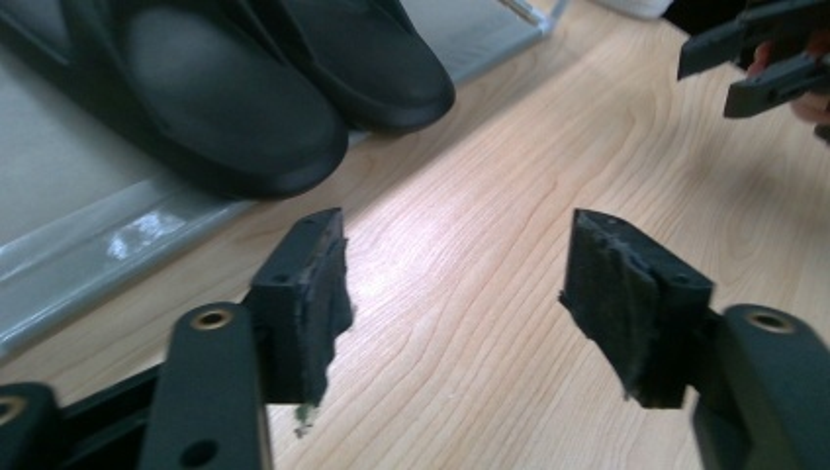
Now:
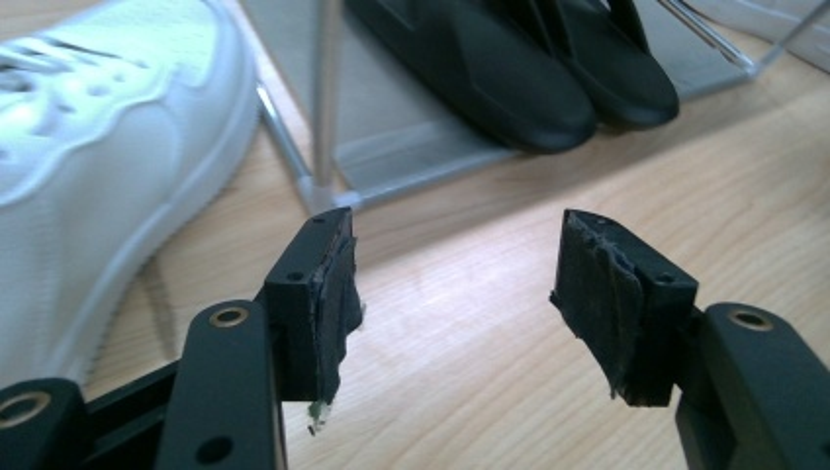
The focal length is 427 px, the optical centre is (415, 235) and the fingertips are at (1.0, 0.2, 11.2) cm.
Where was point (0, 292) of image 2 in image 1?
out of view
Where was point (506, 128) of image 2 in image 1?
[225, 179]
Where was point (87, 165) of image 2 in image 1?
out of view
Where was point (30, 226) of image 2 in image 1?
out of view
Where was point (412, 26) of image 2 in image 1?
[66, 60]
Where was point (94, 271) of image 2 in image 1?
out of view
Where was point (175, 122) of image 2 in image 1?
out of view
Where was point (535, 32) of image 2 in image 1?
[258, 36]
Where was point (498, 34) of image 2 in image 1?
[208, 45]
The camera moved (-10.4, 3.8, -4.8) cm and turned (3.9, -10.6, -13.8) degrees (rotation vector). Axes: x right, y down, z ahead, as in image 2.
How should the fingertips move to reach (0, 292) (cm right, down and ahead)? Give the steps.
Match in image 1: out of view, so can't triangulate
Depth by eye ≈ 12.0 cm
Right of the camera = (x − centre x) × depth / focal length = (0 − 415) × 12.0 / 427 = -11.7 cm
Down from the camera = (y − centre y) × depth / focal length = (292 − 235) × 12.0 / 427 = 1.6 cm
Offset = (right, down, depth) − fingertips = (-11.7, 1.6, 12.0) − (1.0, 0.2, 11.2) = (-12.7, 1.4, 0.8) cm
Between the fingers? no
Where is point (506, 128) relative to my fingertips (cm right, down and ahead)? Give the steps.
Match in image 1: (225, 179)
Lens distortion: small
Without the rotation = (225, 179) rotated by (-3.9, 10.6, 13.8) degrees = (328, 179)
Parallax in x = 328 − 506 = -178 px
Pixels from centre = 328 − 415 = -87 px
Depth = (focal length × move right − pixels from centre × move ahead) / parallax = (427 × (-10.4) − (-87) × (-4.8)) / (-178) = (-4440.8 − 417.6) / (-178) = -4858.4 / (-178) = 27.3 cm
Right of the camera = (x − centre x) × depth / focal length = (506 − 415) × 27.3 / 427 = 5.8 cm
Down from the camera = (y − centre y) × depth / focal length = (128 − 235) × 27.3 / 427 = -6.8 cm
Offset = (right, down, depth) − fingertips = (5.8, -6.8, 27.3) − (1.0, 0.2, 11.2) = (4.8, -7.0, 16.1) cm
Between the fingers? no
